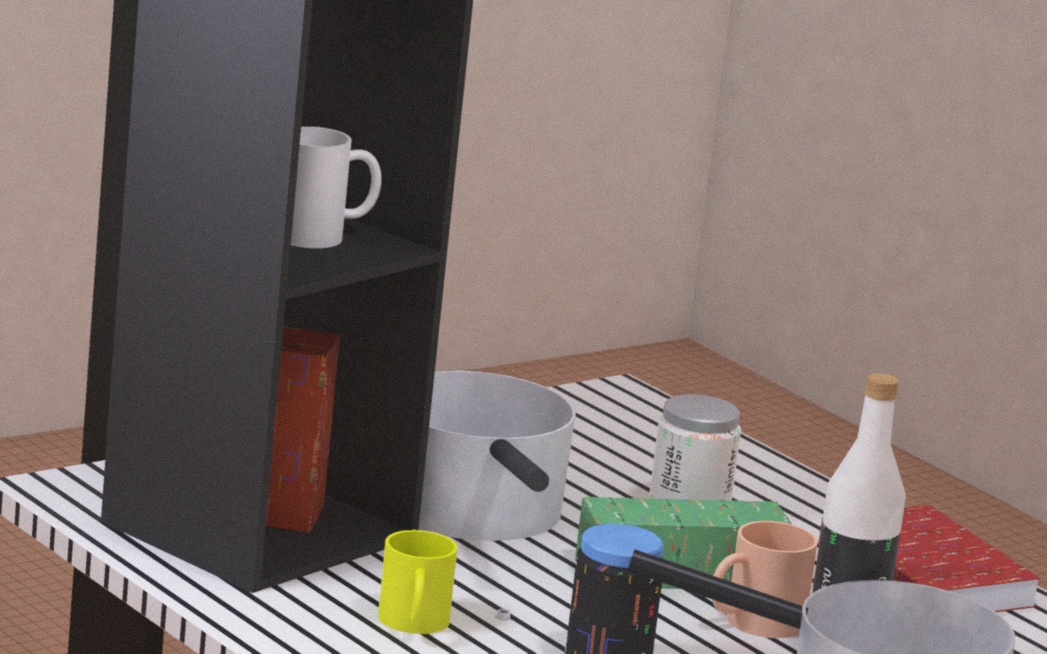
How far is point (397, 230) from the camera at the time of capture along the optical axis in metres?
3.687

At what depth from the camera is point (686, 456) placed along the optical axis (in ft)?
12.562

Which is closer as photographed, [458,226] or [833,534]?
[833,534]

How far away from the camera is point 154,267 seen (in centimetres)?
359.5

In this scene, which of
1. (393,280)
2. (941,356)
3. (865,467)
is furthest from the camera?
(941,356)

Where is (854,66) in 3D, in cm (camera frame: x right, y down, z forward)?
(62.5, -49.2, 687.1)

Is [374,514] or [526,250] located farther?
[526,250]

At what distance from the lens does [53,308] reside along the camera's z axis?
6.425 meters

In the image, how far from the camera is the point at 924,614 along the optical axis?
11.448 ft

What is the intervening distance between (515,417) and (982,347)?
113.22 inches

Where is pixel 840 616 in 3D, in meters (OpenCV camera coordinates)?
(0.303, 0.277, 3.477)

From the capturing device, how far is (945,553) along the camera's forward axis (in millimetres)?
3790

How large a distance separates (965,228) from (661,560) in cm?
336.2

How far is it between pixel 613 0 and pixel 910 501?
113.5 centimetres

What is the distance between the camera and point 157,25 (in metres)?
3.529

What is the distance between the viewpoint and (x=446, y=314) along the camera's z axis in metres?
6.968

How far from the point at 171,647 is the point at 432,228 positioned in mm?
2167

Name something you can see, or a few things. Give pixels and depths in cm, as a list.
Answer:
- mug (417, 581): 348.9 cm
